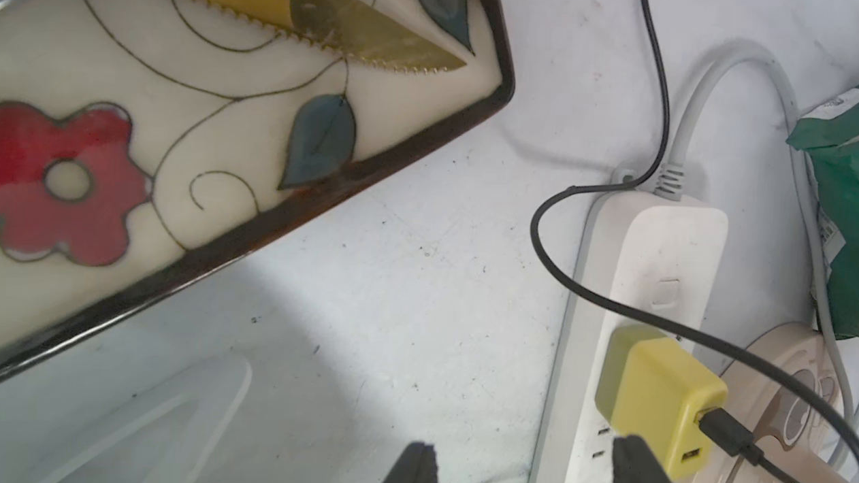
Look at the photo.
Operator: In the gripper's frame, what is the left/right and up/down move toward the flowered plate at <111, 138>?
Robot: Aligning the claw with the flowered plate at <111, 138> in the gripper's own frame takes 8.9 cm to the left and 5.1 cm up.
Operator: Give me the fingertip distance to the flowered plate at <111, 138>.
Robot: The gap between the jaw tips and the flowered plate at <111, 138> is about 11.0 cm.
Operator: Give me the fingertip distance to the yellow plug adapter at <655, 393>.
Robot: The gap between the jaw tips and the yellow plug adapter at <655, 393> is about 11.7 cm.
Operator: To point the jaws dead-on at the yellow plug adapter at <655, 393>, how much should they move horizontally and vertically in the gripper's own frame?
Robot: Aligning the claw with the yellow plug adapter at <655, 393> in the gripper's own frame takes 6.6 cm to the right and 6.5 cm down.
